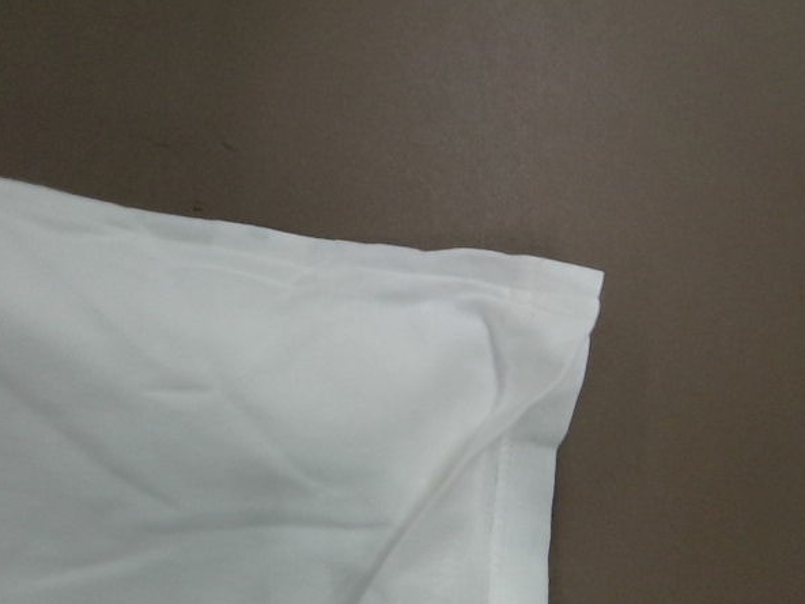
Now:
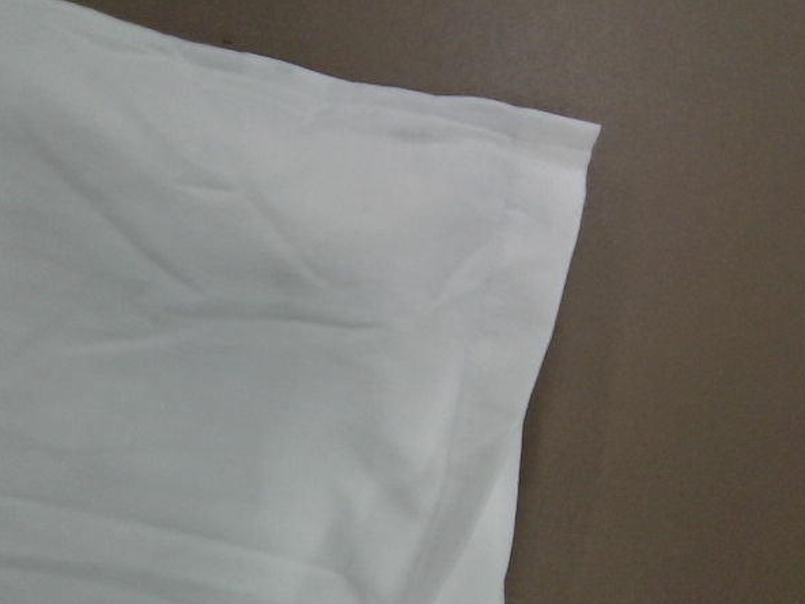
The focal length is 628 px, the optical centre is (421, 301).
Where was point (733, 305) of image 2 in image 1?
[757, 441]
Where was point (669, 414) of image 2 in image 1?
[703, 572]
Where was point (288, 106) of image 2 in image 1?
[266, 279]
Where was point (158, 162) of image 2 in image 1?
[121, 364]
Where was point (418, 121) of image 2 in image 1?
[407, 284]
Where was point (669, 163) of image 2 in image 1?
[674, 295]
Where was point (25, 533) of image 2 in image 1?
out of view
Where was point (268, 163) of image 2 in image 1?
[246, 352]
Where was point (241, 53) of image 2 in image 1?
[211, 222]
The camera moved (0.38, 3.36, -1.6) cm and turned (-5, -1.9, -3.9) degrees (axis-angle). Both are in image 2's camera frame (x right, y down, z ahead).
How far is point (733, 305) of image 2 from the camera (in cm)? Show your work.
In image 1: (757, 441)
Lens distortion: small
Corrected for the turn = (757, 441) rotated by (5, 1.9, 3.9) degrees = (770, 410)
Shift in y = 410 - 305 = 105 px
Pixels from centre = 410 - 301 = 109 px
Depth = (focal length × move down - pixels from centre × move ahead) / shift = (628 × 3.36 - 109 × (-1.6)) / 105 = (2110.08 - (-174.4)) / 105 = 2284.48 / 105 = 21.8 cm
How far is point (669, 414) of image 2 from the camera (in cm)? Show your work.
In image 1: (703, 572)
Lens distortion: small
Corrected for the turn = (703, 572) rotated by (5, 1.9, 3.9) degrees = (701, 531)
Shift in y = 531 - 414 = 117 px
Pixels from centre = 531 - 301 = 230 px
Depth = (focal length × move down - pixels from centre × move ahead) / shift = (628 × 3.36 - 230 × (-1.6)) / 117 = (2110.08 - (-368)) / 117 = 2478.08 / 117 = 21.2 cm
